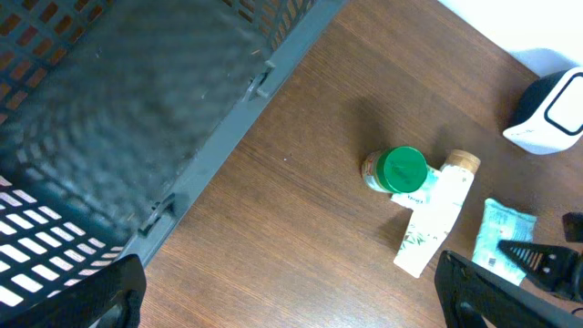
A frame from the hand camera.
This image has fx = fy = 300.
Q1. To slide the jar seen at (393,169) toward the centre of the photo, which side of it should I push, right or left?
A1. right

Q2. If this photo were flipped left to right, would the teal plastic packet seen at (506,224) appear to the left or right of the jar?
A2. left

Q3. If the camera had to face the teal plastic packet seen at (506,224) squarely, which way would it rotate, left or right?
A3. right

